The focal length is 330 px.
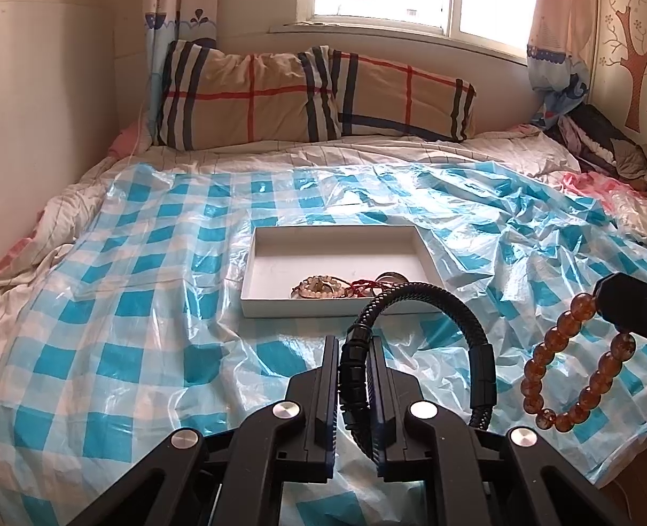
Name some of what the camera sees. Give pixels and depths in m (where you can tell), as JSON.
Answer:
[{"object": "crinkled blue-checked plastic sheet", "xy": [135, 316], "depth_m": 0.413}, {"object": "black braided bracelet", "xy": [405, 290]}, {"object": "white tray", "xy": [306, 262], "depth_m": 0.553}, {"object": "pale bead bracelet", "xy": [320, 288]}, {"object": "amber bead bracelet", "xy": [542, 354]}]

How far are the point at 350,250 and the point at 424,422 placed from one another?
0.513 metres

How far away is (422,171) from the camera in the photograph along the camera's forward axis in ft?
2.903

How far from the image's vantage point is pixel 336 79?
1.058m

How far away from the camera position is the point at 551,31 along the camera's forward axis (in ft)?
3.001

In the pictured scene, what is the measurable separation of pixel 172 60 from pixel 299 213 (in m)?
0.774

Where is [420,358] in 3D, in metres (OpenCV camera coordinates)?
(0.122, 0.122, 0.393)

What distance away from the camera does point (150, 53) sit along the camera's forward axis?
0.826m

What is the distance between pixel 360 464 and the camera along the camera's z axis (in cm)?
24.5

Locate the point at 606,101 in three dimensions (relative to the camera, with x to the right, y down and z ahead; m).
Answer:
(1.490, -0.877, 1.107)

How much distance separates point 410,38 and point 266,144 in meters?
0.740

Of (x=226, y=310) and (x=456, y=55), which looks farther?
(x=456, y=55)

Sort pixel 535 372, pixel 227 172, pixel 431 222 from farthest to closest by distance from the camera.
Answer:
pixel 227 172 → pixel 431 222 → pixel 535 372

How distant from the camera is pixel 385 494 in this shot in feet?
0.735

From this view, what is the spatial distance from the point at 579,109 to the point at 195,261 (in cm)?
170.1

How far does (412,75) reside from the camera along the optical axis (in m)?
1.077

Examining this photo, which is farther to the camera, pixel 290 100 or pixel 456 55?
pixel 456 55

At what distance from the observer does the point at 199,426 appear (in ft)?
0.963
